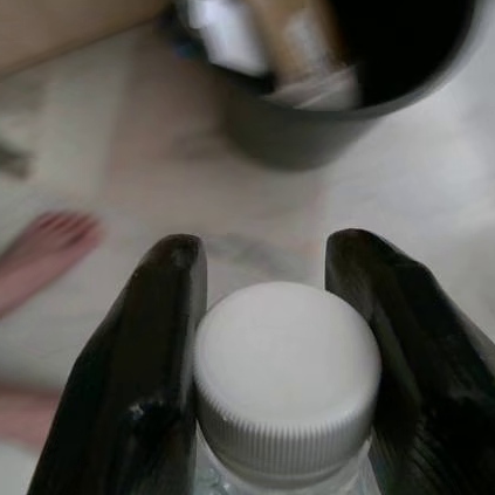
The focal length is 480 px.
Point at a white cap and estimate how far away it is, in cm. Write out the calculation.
Pixel: (284, 372)
Edges: (197, 388), (378, 388)
Span in pixels = 378 - 197 = 181 px
Actual span ~ 2.5 cm
Distance = focal length * actual span / span in pixels = 480 * 2.5 / 181 = 6.6 cm
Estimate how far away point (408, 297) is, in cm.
6.7
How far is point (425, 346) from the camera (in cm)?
6.0
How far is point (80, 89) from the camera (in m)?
0.790
